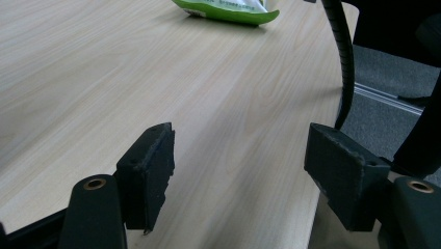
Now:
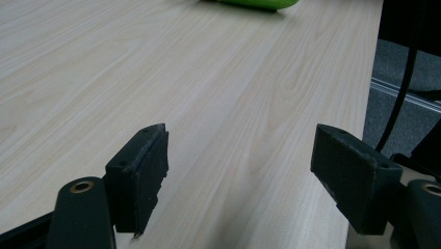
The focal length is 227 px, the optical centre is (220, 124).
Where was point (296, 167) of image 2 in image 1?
[269, 167]
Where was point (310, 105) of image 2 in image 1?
[285, 111]
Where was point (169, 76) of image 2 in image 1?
[155, 87]
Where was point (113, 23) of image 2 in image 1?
[106, 39]
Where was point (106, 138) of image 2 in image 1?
[96, 144]
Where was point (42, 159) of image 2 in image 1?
[37, 163]
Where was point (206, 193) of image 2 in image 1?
[185, 191]
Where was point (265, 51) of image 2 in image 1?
[246, 63]
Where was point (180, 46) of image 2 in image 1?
[167, 59]
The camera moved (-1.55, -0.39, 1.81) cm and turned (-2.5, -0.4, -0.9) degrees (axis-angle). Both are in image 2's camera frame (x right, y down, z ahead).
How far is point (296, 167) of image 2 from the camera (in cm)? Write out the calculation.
Same point in image 1: (269, 167)
Lens distortion: small
With the camera's turn undone = (269, 167) rotated by (2.5, 0.4, 0.9) degrees = (270, 158)
Shift in x = 270 − 296 = -26 px
Pixels from centre = 270 − 220 = 50 px
Depth = (focal length × move right − pixels from centre × move ahead) / shift = (227 × (-1.55) − 50 × 1.81) / (-26) = (-351.85 − 90.5) / (-26) = -442.35 / (-26) = 17.0 cm
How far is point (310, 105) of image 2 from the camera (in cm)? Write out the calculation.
Same point in image 1: (285, 111)
Lens distortion: small
With the camera's turn undone = (285, 111) rotated by (2.5, 0.4, 0.9) degrees = (287, 102)
Shift in x = 287 − 310 = -23 px
Pixels from centre = 287 − 220 = 67 px
Depth = (focal length × move right − pixels from centre × move ahead) / shift = (227 × (-1.55) − 67 × 1.81) / (-23) = (-351.85 − 121.27) / (-23) = -473.12 / (-23) = 20.6 cm
